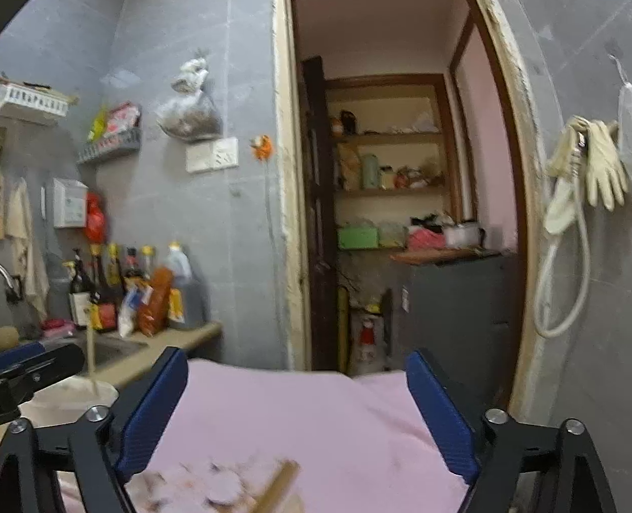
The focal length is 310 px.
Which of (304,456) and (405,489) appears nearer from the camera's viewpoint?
(405,489)

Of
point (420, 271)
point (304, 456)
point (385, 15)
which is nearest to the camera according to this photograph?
point (304, 456)

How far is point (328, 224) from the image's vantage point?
1639 millimetres

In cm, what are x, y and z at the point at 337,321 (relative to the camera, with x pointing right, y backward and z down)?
(12.3, -169.1, 35.5)

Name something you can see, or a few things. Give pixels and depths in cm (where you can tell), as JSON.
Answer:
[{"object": "open doorway", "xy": [398, 181], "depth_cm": 200.7}, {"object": "hose", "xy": [586, 254]}]

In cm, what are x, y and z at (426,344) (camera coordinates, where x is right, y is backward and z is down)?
(43.8, -113.7, 34.1)

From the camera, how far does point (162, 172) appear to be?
887 millimetres

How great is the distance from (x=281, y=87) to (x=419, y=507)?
96.2 centimetres

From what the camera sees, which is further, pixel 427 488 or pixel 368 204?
pixel 368 204

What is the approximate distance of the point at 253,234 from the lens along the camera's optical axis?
85.0 centimetres

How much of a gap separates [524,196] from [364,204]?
1.39 metres

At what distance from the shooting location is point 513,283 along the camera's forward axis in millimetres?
1074

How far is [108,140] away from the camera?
801 mm

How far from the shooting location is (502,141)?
1165 millimetres

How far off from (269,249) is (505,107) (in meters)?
0.86

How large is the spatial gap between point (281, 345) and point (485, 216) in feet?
4.43

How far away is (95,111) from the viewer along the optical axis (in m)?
0.89

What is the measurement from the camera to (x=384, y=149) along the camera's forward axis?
2.05m
